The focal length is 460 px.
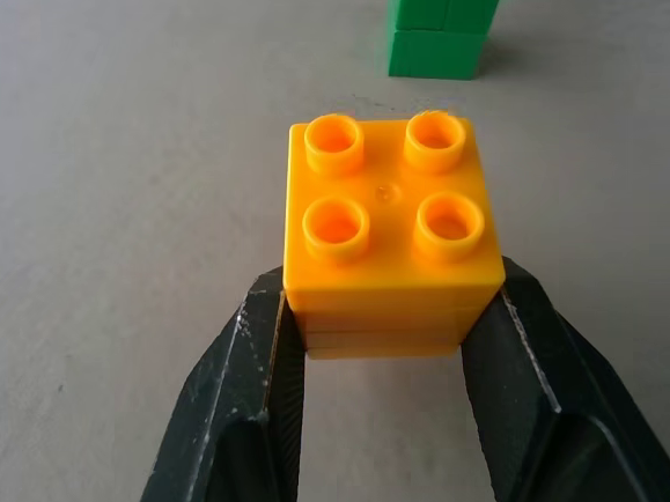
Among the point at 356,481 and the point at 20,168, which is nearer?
the point at 356,481

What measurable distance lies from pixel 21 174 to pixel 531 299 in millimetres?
138

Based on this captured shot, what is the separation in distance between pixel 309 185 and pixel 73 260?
0.247 ft

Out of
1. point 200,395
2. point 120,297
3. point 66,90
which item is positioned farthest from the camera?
point 66,90

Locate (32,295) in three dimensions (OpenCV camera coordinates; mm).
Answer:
(-74, 11, 112)

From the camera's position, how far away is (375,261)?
0.07 metres

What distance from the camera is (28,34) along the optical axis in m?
0.16

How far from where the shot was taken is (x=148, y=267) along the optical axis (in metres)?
0.12

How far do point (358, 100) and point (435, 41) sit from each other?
31 mm

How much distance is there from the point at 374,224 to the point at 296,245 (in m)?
0.01

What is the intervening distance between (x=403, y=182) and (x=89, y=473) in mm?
84

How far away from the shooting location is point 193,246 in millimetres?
119

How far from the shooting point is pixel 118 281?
114mm

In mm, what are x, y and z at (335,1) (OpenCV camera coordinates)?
(0, -97, 176)

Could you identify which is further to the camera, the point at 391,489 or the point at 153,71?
the point at 153,71

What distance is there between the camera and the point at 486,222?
0.242ft

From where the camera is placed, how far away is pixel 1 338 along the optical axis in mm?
106

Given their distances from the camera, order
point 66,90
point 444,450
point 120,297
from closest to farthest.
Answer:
point 444,450 < point 120,297 < point 66,90

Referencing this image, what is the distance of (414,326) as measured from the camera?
0.266ft

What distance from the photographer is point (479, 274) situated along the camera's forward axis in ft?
0.23

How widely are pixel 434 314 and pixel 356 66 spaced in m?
0.11

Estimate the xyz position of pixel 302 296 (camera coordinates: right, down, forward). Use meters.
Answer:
(-0.005, 0.007, 0.071)
